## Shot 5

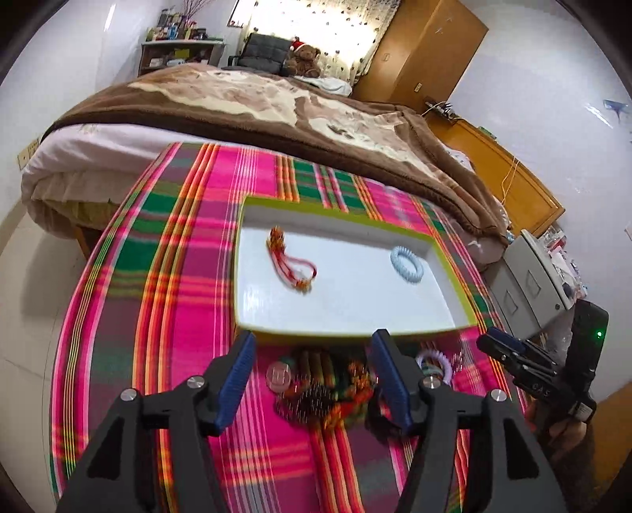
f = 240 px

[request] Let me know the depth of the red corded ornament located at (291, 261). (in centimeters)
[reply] Estimated at 24.2 centimetres.
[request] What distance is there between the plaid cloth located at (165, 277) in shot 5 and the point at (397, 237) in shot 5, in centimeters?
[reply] 28.5 centimetres or so.
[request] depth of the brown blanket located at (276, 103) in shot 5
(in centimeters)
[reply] 81.8 centimetres or so.
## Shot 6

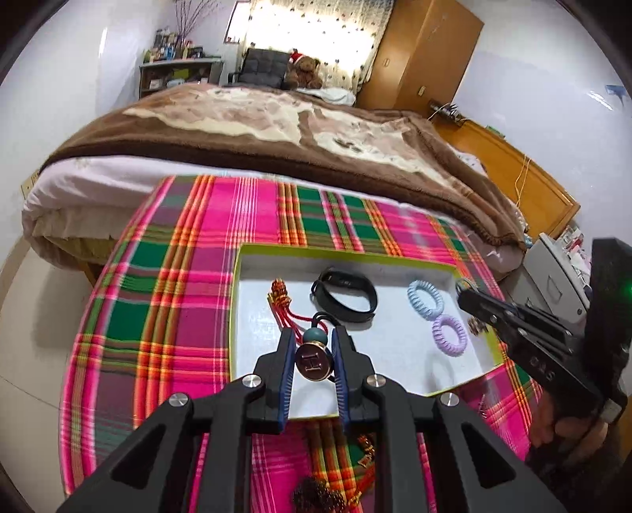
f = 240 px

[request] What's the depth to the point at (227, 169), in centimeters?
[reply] I'd estimate 43.6 centimetres.
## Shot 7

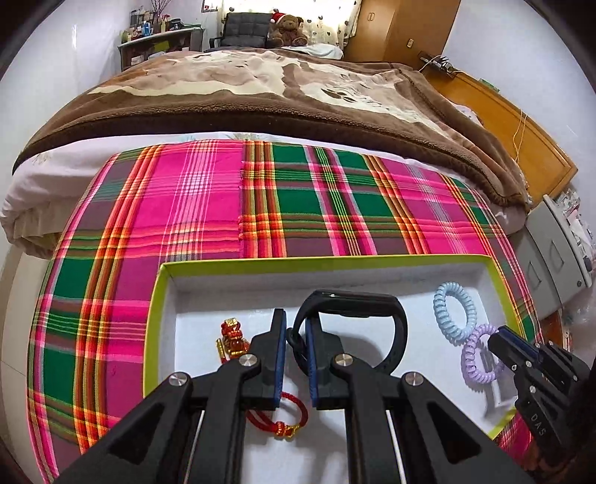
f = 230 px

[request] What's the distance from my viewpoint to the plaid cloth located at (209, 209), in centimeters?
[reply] That's 17.6 centimetres.
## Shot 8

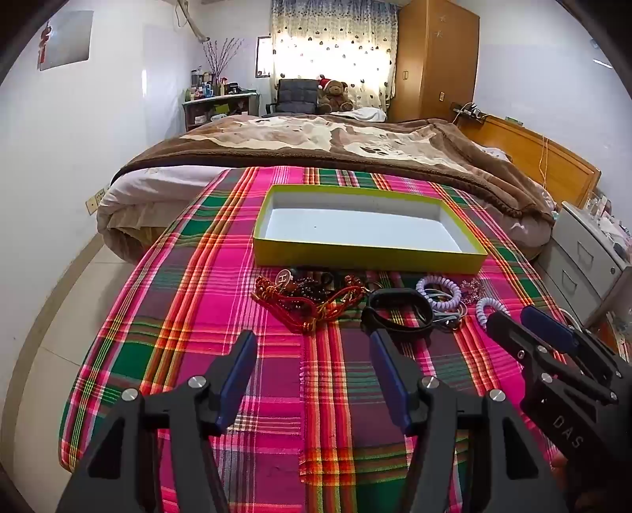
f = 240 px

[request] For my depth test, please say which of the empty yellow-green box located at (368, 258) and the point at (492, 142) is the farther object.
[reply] The point at (492, 142) is further.
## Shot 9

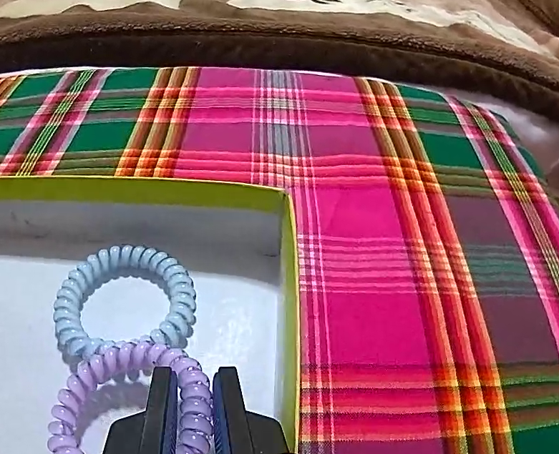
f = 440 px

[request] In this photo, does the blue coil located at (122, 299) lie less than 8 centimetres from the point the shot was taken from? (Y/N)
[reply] N.
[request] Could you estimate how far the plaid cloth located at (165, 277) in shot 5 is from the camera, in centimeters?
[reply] Its depth is about 18.1 centimetres.
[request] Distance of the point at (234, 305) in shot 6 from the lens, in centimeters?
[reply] That's 18.5 centimetres.
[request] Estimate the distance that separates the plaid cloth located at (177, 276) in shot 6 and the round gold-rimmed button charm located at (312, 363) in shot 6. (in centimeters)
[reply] It's about 16.1 centimetres.
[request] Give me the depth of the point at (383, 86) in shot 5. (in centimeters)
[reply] I'd say 160.0 centimetres.
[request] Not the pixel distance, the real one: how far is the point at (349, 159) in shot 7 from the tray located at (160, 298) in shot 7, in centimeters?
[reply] It's about 24.3 centimetres.
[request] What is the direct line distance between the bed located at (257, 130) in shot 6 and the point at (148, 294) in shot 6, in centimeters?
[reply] 68.2 centimetres or so.
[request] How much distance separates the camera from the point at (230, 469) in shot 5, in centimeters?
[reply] That's 11.4 centimetres.
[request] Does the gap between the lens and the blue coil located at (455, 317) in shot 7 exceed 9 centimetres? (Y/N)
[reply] Y.
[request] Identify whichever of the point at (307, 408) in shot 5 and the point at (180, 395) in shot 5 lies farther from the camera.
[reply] It would be the point at (307, 408) in shot 5.
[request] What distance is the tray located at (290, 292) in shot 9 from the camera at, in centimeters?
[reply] Around 13.7 centimetres.
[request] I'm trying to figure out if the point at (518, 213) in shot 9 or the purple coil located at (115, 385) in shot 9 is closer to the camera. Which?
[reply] The purple coil located at (115, 385) in shot 9.
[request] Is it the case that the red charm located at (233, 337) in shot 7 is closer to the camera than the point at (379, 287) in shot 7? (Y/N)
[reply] Y.
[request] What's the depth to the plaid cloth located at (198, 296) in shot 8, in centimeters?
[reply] The camera is 21.6 centimetres from the plaid cloth located at (198, 296) in shot 8.
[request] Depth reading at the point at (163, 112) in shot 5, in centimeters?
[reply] Around 37.9 centimetres.
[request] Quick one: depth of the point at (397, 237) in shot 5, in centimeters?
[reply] Maybe 32.0 centimetres.
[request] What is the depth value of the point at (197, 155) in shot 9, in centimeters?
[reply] 23.1 centimetres.
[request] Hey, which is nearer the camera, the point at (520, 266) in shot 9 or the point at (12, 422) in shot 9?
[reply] The point at (12, 422) in shot 9 sits closer.
